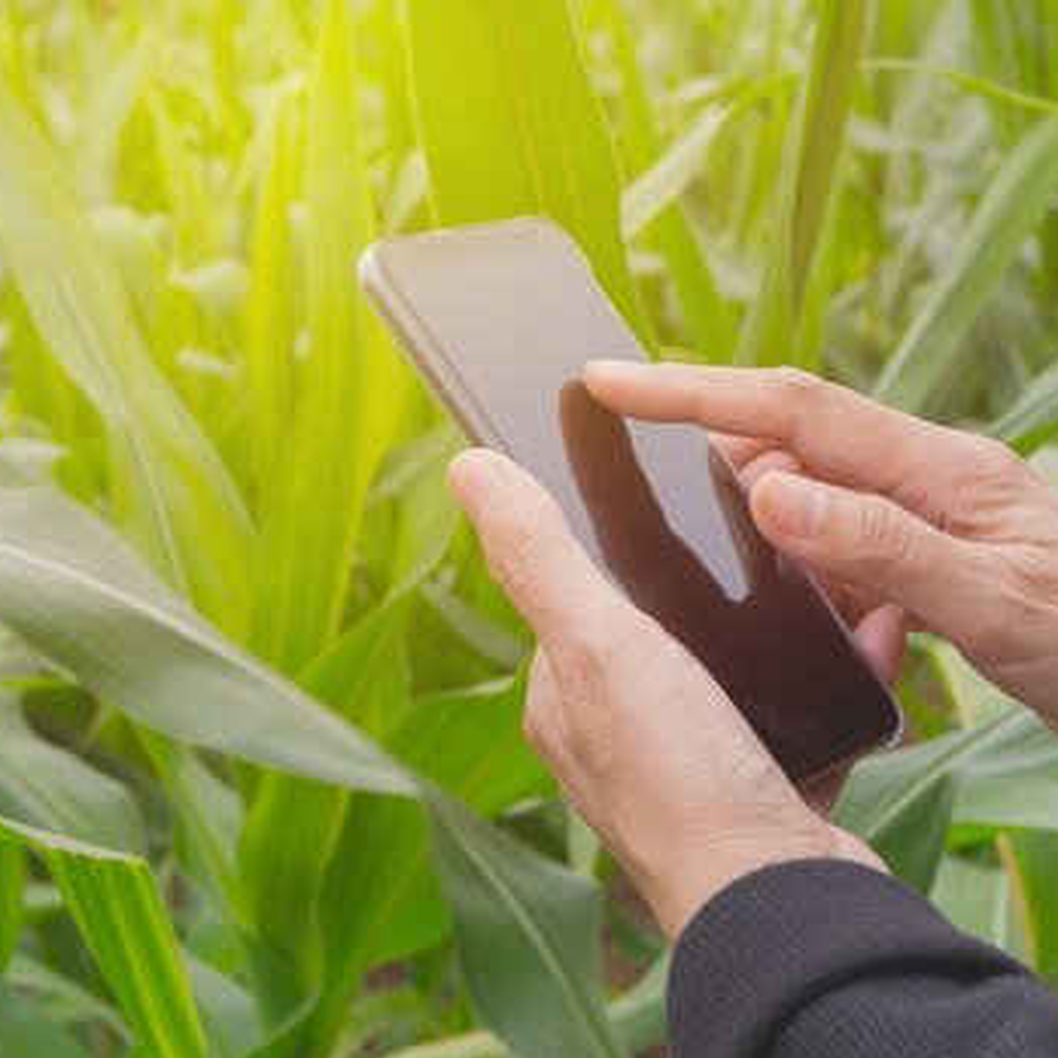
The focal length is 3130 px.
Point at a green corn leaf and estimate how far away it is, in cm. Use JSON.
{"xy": [211, 676], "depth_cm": 74.2}
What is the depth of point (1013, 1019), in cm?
53.3
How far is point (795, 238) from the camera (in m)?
0.768
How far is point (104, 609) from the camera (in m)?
0.758
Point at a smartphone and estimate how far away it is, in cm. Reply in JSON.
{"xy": [627, 475], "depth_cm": 67.9}
